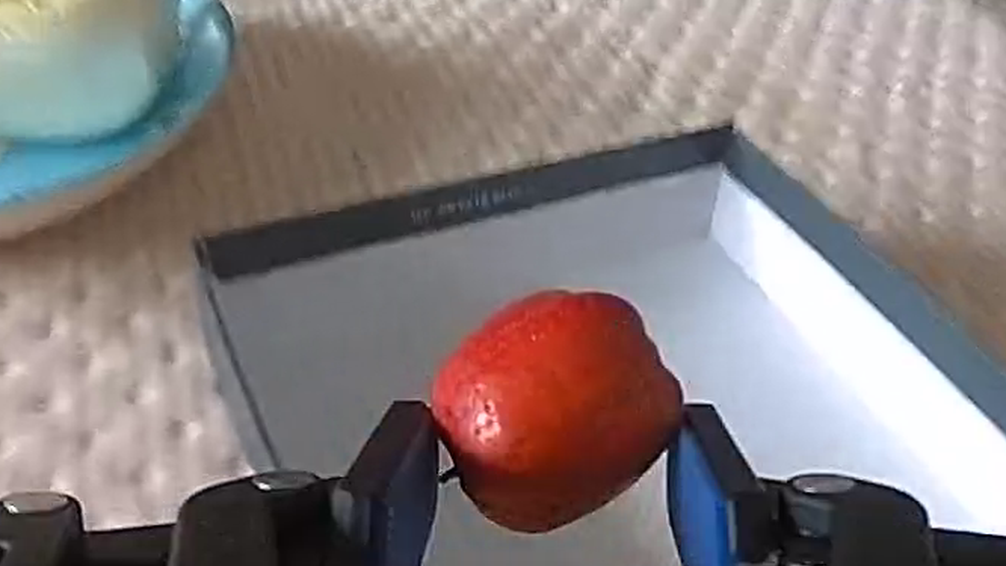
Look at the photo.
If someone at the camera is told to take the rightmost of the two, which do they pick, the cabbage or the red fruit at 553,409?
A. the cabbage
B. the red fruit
B
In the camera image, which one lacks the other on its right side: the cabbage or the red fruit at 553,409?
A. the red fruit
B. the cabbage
A
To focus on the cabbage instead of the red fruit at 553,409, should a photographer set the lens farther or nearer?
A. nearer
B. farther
B
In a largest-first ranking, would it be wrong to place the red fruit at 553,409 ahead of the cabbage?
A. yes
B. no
A
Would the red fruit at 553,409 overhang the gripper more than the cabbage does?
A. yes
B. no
B
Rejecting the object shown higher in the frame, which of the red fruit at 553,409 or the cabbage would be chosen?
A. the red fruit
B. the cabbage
A
